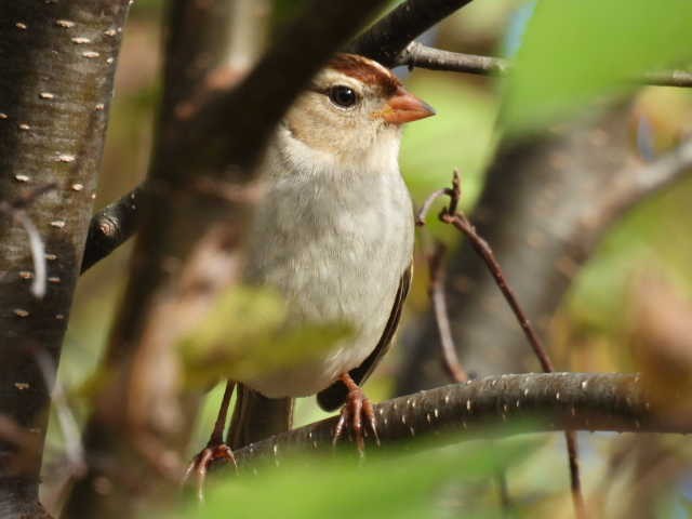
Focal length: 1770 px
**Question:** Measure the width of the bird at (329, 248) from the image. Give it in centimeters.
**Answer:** To fit around the bird at (329, 248), the fingers should spread 4.5 cm.

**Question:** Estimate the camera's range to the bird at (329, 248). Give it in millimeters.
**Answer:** Seen from the camera, the bird at (329, 248) lies at a depth of 468 mm.

